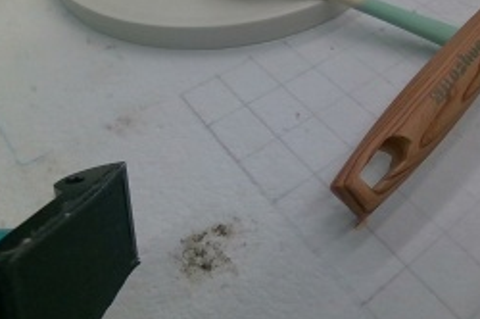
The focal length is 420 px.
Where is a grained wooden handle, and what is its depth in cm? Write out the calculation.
Location: (409, 129)
Edges: (408, 86), (452, 123)
Span in pixels = sqrt((452 - 408)^2 + (123 - 86)^2) = 57 px
Actual span ≈ 2.1 cm
Distance from the camera = focal length * actual span / span in pixels = 420 * 2.1 / 57 = 15.5 cm
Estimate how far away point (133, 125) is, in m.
0.18
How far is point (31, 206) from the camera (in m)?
0.16
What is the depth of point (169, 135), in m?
0.18
